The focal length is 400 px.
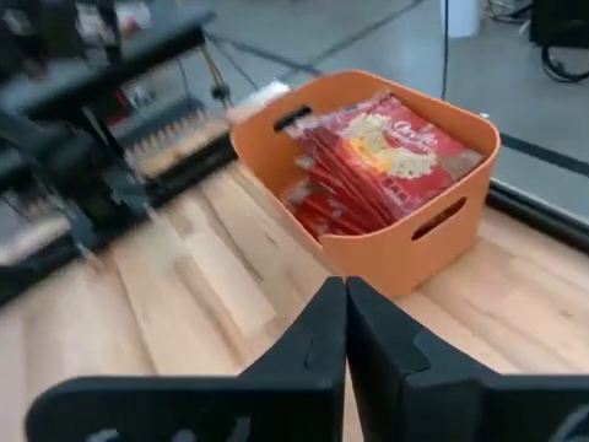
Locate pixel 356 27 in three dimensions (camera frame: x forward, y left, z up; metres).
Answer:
(3.405, -0.537, 1.667)

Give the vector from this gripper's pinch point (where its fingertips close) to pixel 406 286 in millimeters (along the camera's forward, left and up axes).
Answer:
(270, -93, -44)

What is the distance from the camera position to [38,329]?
52.5 centimetres

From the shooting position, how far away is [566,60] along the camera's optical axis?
2.04 metres

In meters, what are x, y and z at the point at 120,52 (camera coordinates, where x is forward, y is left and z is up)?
(0.403, 0.173, 0.169)

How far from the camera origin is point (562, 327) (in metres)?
0.32

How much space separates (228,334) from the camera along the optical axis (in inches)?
16.74

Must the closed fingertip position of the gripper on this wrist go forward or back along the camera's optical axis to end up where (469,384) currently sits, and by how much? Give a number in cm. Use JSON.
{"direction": "back", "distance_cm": 6.8}

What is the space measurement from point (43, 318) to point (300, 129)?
421 mm

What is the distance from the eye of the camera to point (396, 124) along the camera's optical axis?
0.41 meters

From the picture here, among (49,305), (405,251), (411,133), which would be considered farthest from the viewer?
(49,305)

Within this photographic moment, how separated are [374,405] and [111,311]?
503 millimetres

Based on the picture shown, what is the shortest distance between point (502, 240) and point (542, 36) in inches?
92.28

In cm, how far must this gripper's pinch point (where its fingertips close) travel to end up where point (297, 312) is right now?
31.7

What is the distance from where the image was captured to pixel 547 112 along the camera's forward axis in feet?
5.99

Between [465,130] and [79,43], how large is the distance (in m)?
0.36

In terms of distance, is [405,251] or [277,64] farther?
[277,64]

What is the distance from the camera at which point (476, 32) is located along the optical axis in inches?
102.80

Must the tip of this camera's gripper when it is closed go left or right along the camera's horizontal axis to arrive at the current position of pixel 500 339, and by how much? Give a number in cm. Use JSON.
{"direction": "right", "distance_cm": 16.1}

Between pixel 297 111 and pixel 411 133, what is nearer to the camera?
pixel 411 133

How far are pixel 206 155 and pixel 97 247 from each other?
22.9 cm

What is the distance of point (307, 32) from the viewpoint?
3.64m

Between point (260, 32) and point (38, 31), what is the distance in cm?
407.1

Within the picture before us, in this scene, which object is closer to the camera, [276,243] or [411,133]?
[411,133]

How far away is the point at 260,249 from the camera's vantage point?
501 mm

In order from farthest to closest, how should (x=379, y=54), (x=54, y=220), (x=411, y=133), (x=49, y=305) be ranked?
1. (x=379, y=54)
2. (x=54, y=220)
3. (x=49, y=305)
4. (x=411, y=133)

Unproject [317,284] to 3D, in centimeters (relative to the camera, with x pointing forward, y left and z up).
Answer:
(43.4, -2.5, -6.9)
